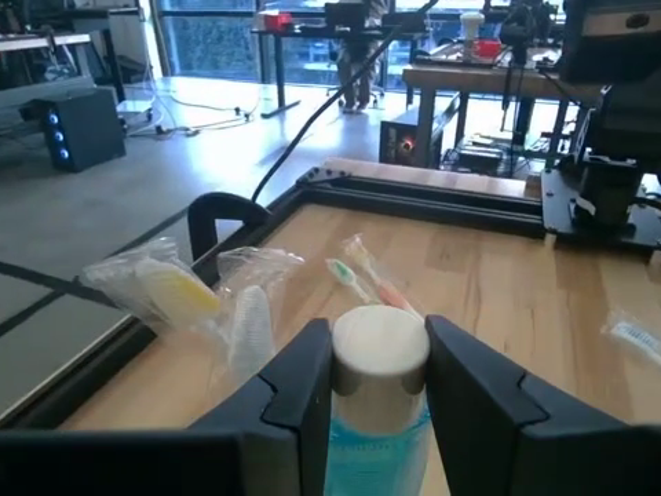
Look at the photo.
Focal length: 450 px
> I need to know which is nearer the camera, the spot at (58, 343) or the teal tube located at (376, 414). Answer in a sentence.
Of the spot at (58, 343) and the teal tube located at (376, 414), the lower depth value goes to the teal tube located at (376, 414).
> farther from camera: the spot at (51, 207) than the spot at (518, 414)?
Yes
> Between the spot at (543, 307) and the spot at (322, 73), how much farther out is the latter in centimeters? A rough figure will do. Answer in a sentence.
The range offset of the spot at (322, 73) beyond the spot at (543, 307) is 422 cm.
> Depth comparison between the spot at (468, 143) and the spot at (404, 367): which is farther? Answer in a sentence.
Between the spot at (468, 143) and the spot at (404, 367), the one lying at greater depth is the spot at (468, 143).
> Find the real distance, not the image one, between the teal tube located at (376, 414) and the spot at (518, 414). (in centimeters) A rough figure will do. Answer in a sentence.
The direct distance between the teal tube located at (376, 414) and the spot at (518, 414) works out to 4 cm.
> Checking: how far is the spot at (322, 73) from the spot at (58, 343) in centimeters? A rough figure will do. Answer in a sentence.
The estimated distance from the spot at (58, 343) to the spot at (322, 73) is 381 cm.
